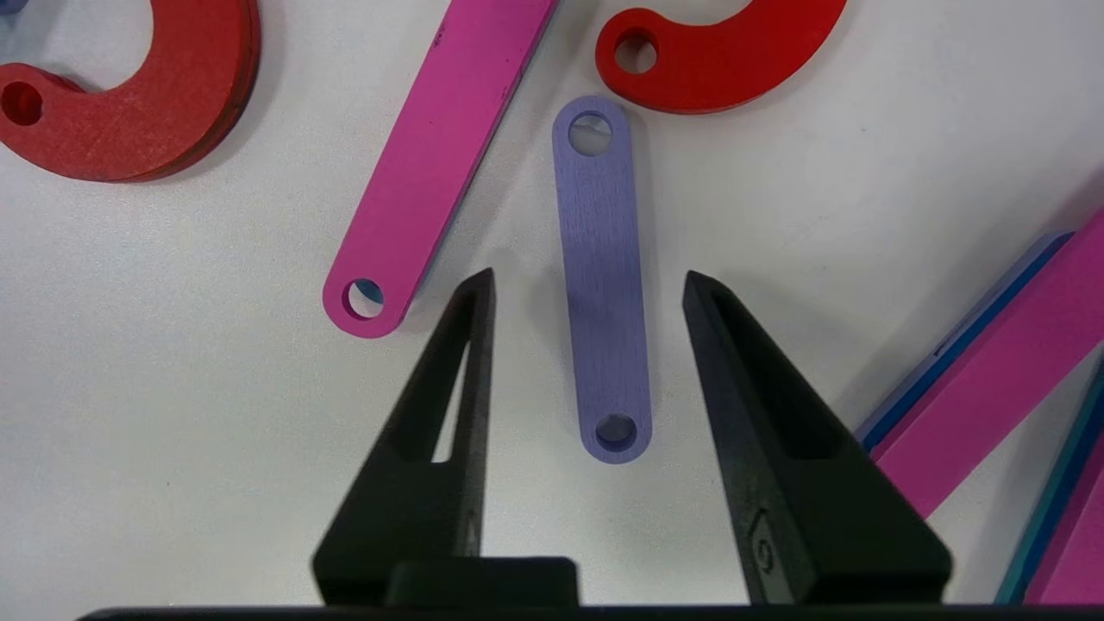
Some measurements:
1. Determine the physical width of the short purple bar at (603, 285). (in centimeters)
1.8 cm
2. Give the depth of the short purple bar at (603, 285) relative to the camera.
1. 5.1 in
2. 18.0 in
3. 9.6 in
1. 5.1 in
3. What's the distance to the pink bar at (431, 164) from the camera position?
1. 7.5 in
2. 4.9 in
2. 4.9 in
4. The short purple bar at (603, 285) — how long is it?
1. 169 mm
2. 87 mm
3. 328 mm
2. 87 mm
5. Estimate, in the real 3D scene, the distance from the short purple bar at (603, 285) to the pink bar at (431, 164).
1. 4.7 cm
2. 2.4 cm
1. 4.7 cm
